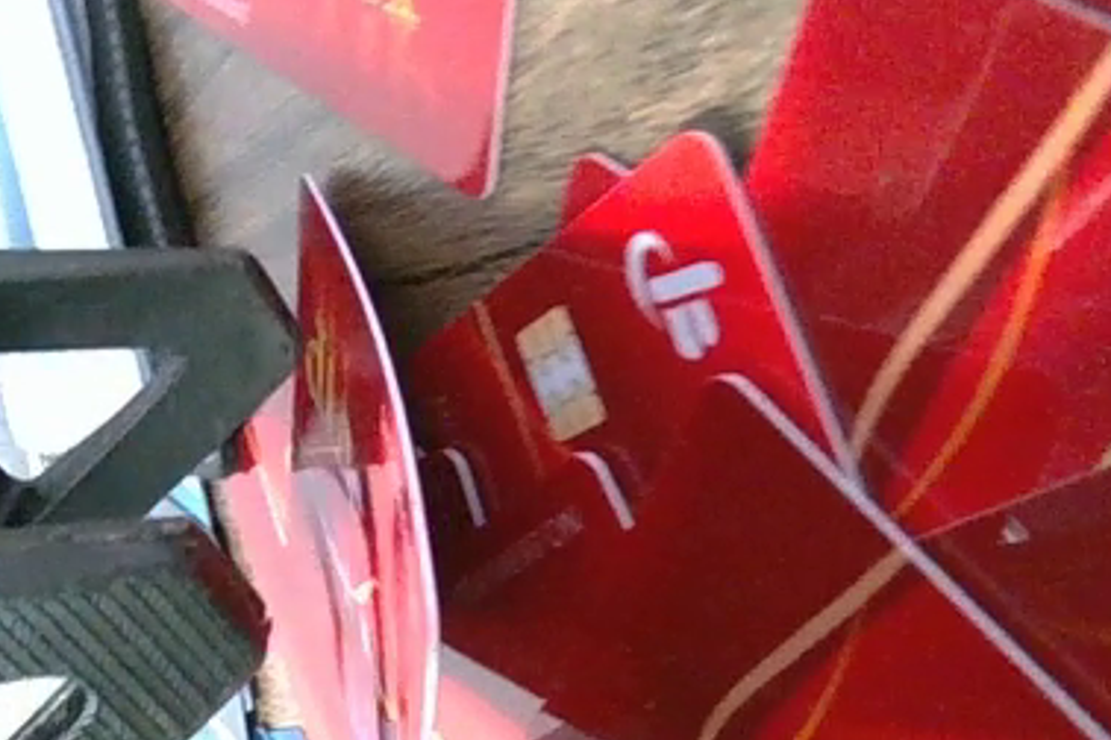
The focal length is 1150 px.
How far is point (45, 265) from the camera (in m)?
0.13
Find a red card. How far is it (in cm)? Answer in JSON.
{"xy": [994, 177], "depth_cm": 6.3}
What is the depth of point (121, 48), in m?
0.18
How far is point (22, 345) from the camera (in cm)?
13.7
